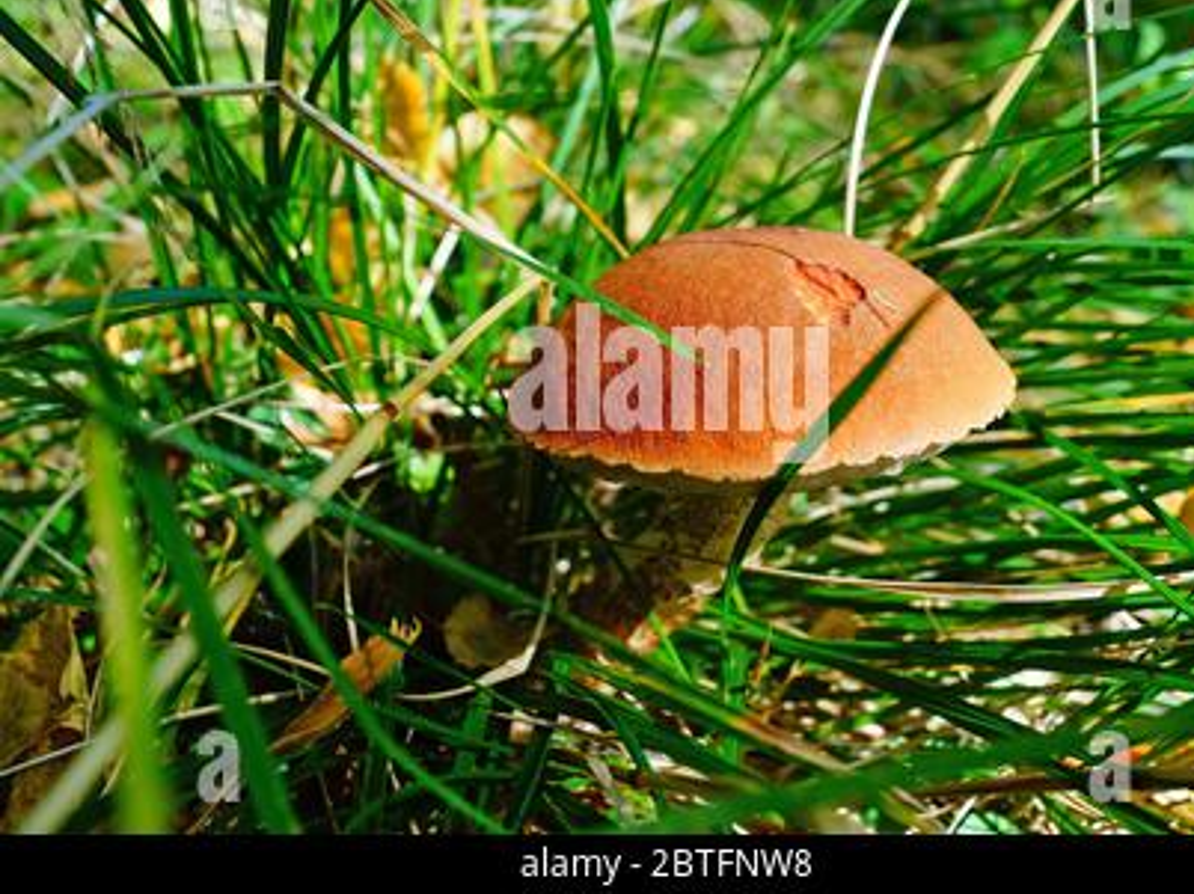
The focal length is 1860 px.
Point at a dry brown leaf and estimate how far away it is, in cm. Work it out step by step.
Pixel: (357, 675)
Edge pixels: (274, 749), (414, 622)
Size in pixels = √((414 - 274)² + (749 - 622)²) = 189 px
Real size ≈ 3.4 cm
Depth = focal length · real size / size in pixels = 1860 · 3.4 / 189 = 33.5 cm
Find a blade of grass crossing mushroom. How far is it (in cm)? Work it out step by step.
Pixel: (785, 482)
Edge pixels: (726, 699), (934, 292)
Size in pixels = √((934 - 726)² + (699 - 292)²) = 457 px
Real size ≈ 7.2 cm
Depth = focal length · real size / size in pixels = 1860 · 7.2 / 457 = 29.3 cm
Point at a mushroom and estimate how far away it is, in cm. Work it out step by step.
Pixel: (723, 363)
Edge pixels: (556, 458), (954, 304)
Size in pixels = √((954 - 556)² + (458 - 304)²) = 427 px
Real size ≈ 7.4 cm
Depth = focal length · real size / size in pixels = 1860 · 7.4 / 427 = 32.2 cm
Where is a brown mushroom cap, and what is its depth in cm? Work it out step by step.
Pixel: (797, 292)
Edge pixels: (571, 363), (999, 357)
Size in pixels = √((999 - 571)² + (363 - 357)²) = 428 px
Real size ≈ 7.4 cm
Depth = focal length · real size / size in pixels = 1860 · 7.4 / 428 = 32.2 cm
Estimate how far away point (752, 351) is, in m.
0.314
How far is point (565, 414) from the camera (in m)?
0.326
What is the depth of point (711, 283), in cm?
32.6
